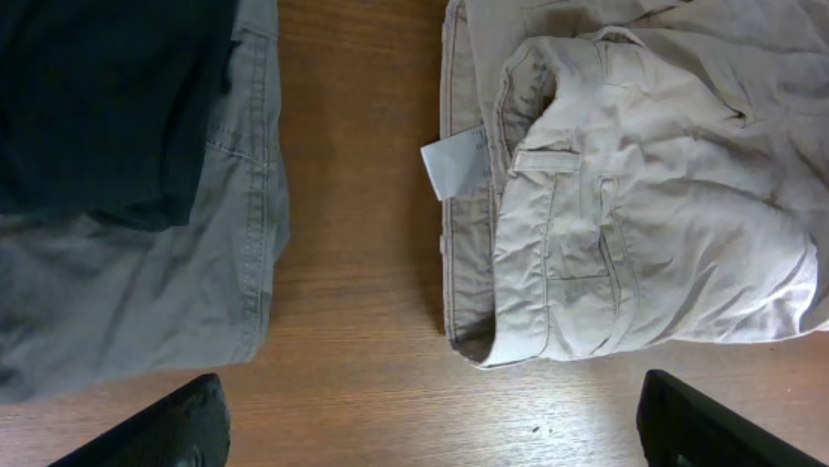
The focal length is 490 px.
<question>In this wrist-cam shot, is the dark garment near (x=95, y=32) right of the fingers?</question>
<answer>No.</answer>
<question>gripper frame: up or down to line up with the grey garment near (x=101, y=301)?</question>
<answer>Down.</answer>
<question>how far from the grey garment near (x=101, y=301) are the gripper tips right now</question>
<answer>197 mm.</answer>
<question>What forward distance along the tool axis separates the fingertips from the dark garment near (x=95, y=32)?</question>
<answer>131 mm.</answer>
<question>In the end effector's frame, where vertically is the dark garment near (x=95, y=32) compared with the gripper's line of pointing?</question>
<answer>Up by 58 mm.</answer>
